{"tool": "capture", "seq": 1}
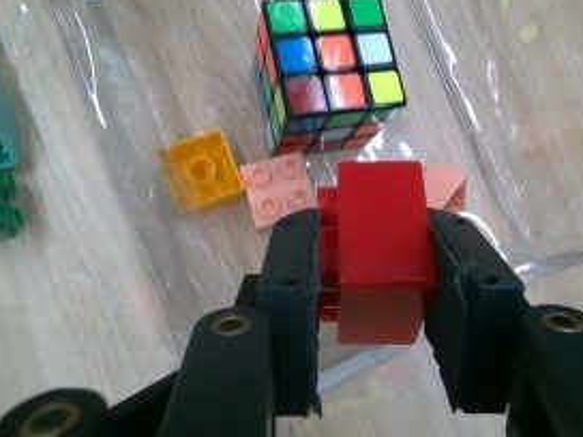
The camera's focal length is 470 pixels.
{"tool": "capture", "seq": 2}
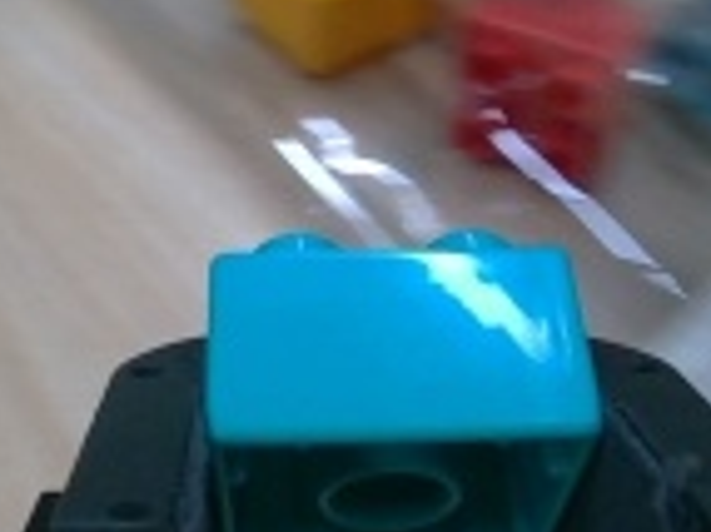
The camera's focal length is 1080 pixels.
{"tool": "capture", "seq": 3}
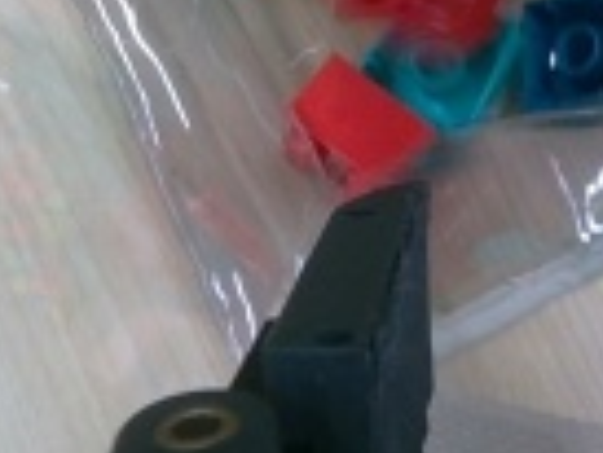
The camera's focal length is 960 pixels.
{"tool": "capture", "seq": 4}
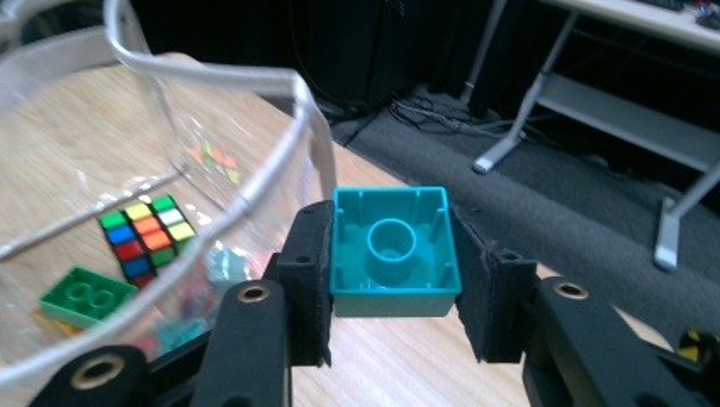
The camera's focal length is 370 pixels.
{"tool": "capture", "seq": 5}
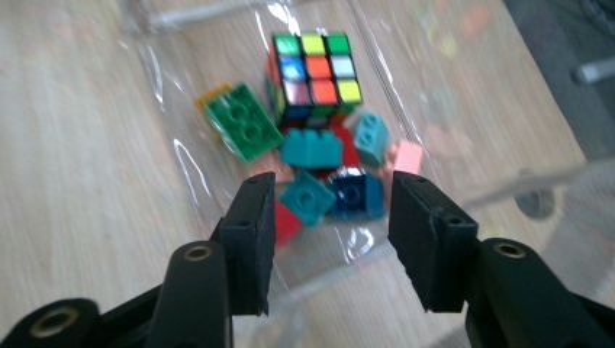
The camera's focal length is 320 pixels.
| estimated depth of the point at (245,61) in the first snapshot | 25.7 centimetres |
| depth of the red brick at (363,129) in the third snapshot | 22.2 centimetres |
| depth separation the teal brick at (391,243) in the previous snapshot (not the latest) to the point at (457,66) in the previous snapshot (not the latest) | 199.4 centimetres |
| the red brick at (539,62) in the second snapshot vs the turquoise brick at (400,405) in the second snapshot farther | the red brick |
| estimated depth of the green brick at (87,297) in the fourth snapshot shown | 25.3 centimetres |
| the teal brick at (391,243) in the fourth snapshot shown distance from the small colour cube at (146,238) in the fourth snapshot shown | 24.5 centimetres |
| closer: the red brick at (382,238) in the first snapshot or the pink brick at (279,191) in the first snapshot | the red brick |
